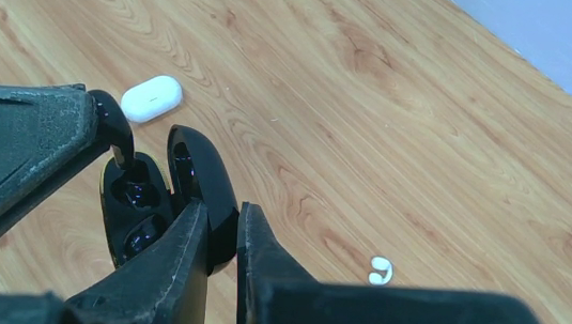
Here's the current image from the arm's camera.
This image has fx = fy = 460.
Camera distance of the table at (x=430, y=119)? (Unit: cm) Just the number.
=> 54.1
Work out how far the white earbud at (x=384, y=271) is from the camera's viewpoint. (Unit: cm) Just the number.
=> 46.2
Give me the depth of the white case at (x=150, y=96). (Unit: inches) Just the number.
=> 18.6
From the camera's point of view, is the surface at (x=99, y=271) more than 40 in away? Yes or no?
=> no
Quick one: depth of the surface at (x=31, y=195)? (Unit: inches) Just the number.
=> 4.5
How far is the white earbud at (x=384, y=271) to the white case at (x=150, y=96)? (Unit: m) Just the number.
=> 0.297
